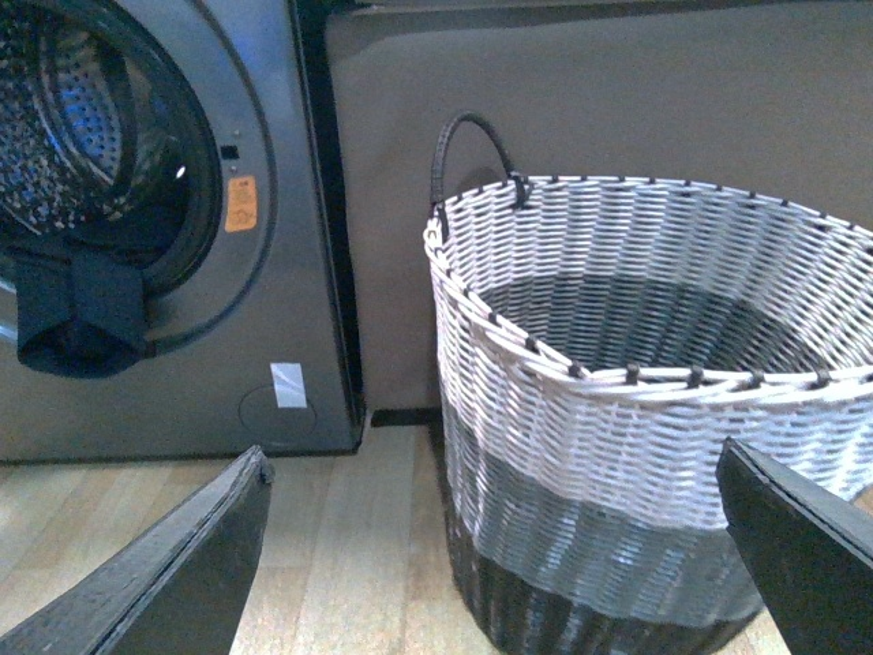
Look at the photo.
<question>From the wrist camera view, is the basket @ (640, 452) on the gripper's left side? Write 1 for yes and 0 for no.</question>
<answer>0</answer>
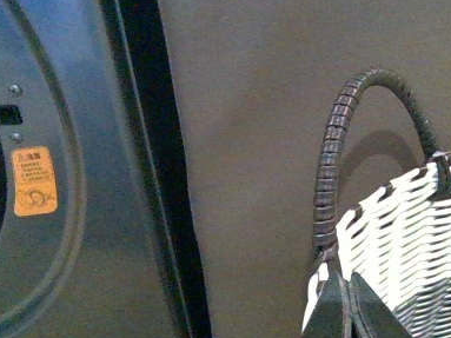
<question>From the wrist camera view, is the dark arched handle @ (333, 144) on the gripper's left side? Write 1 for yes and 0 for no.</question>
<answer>0</answer>
